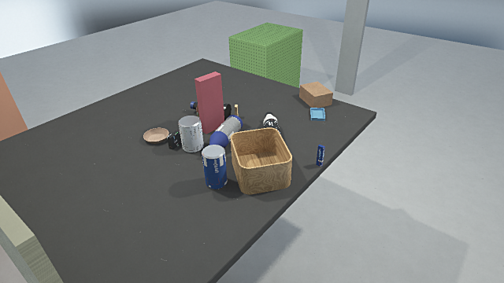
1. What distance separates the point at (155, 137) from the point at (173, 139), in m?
0.111
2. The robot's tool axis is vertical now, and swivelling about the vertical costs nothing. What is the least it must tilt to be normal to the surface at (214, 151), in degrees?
0
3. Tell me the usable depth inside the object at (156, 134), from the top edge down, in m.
0.017
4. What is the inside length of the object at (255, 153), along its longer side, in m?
0.180
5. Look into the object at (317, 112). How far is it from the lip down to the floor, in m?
0.011
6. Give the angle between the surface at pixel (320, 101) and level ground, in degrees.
90
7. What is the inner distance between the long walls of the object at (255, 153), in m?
0.147
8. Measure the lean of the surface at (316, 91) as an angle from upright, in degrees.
89
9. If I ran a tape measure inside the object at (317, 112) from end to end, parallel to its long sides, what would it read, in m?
0.077
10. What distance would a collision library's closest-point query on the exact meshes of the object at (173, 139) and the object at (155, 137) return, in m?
0.036
